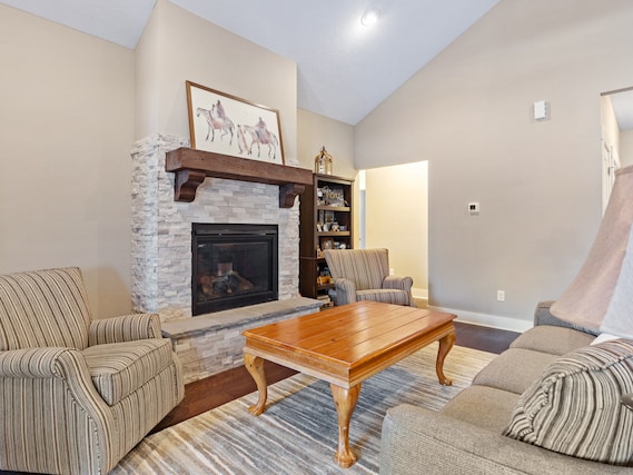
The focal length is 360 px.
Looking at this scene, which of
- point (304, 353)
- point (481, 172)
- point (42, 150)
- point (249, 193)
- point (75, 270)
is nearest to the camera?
point (304, 353)

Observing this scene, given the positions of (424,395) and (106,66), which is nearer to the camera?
(424,395)

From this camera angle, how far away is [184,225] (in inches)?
120

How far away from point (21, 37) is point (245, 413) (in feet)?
10.6

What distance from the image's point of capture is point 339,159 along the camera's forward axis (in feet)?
17.4

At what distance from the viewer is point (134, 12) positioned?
297 centimetres

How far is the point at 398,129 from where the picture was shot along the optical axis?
4.99m

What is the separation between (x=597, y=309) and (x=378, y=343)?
1.48m

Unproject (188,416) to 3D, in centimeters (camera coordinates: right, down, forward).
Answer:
(-77, 108, 211)

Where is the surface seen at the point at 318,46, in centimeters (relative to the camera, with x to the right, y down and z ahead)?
(2, -210, 392)

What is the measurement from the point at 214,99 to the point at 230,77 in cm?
35

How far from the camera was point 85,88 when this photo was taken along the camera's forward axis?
2989 millimetres

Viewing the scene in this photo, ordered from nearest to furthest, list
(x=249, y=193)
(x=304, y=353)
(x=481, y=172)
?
(x=304, y=353), (x=249, y=193), (x=481, y=172)

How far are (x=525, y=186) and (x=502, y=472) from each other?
3.80 m

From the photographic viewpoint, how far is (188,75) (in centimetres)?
310

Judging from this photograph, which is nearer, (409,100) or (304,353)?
(304,353)

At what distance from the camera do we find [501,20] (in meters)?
4.14

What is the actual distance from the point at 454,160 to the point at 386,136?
107cm

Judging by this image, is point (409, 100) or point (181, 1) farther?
point (409, 100)

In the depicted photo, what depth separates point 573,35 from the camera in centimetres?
374

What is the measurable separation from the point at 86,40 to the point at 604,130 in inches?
197

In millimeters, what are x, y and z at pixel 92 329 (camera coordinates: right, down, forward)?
(-1405, 580, 2187)

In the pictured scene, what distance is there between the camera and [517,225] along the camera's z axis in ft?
13.3
